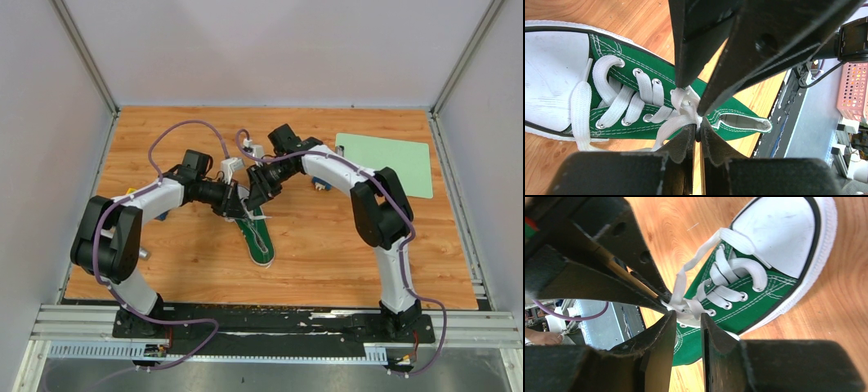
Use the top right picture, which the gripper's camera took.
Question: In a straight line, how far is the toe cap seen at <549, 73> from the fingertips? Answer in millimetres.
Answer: Approx. 107 millimetres.

